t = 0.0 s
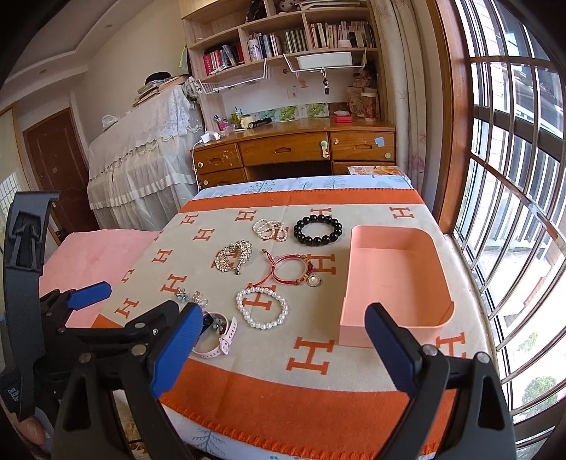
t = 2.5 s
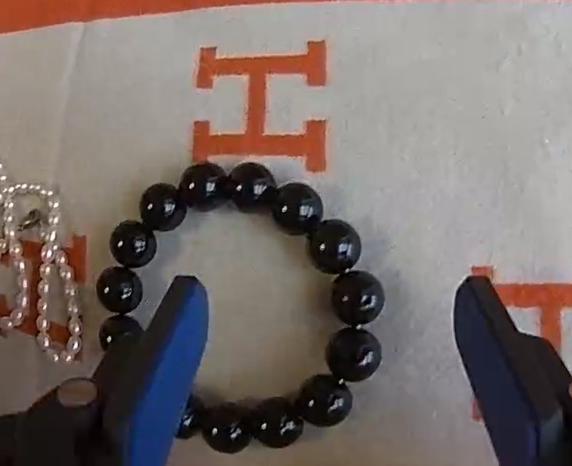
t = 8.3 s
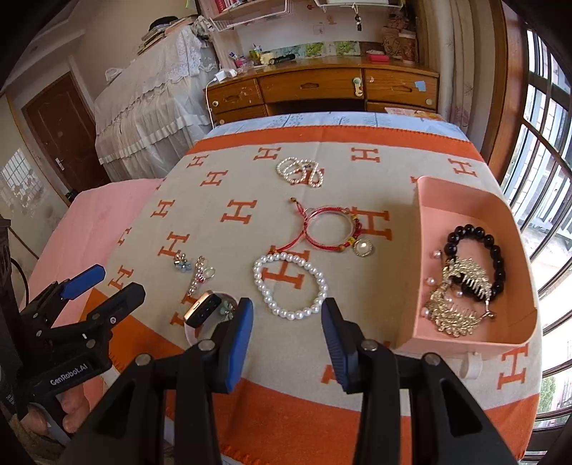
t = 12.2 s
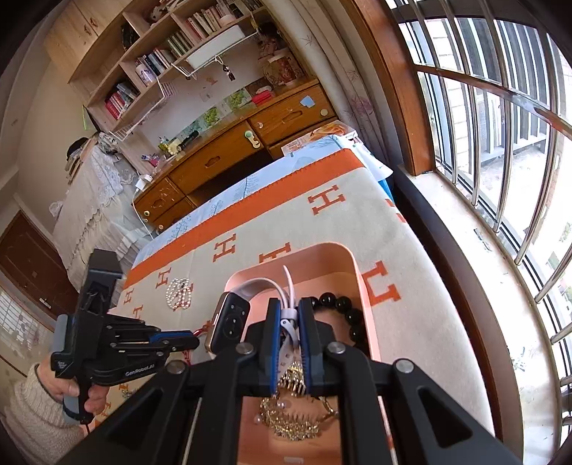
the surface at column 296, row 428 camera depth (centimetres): 12
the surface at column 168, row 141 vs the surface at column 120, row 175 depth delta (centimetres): 20
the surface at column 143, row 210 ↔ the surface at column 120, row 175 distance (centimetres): 34
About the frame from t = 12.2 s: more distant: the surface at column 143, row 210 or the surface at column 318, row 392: surface at column 143, row 210
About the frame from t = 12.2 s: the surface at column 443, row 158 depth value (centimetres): 63
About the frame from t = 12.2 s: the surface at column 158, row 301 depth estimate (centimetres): 35
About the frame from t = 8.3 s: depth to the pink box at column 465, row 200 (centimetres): 19
